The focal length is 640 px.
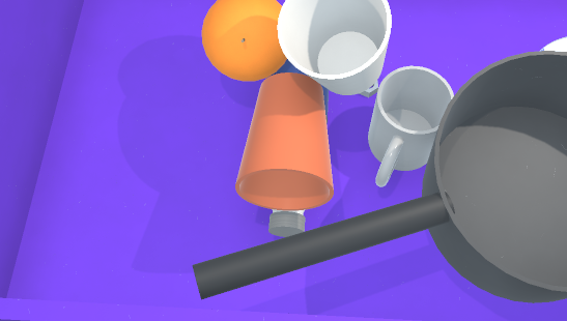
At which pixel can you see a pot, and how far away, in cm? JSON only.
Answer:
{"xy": [522, 187], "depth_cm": 50.8}

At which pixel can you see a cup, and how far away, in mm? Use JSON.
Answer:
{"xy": [287, 146], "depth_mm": 462}

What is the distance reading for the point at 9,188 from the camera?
21.41 inches

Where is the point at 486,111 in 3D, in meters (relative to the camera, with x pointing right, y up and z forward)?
(0.172, 0.042, 0.530)

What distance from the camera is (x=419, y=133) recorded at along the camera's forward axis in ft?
1.700

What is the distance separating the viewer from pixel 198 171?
59.4cm

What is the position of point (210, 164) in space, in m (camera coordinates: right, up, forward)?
(-0.067, -0.003, 0.597)

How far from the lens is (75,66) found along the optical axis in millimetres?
642

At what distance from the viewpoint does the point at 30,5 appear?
0.555m

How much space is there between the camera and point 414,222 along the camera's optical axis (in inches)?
16.28

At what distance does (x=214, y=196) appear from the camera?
1.917ft

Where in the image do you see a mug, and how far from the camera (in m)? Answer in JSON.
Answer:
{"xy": [410, 110], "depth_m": 0.609}

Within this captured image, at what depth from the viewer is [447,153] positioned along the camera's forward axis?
52.2 centimetres
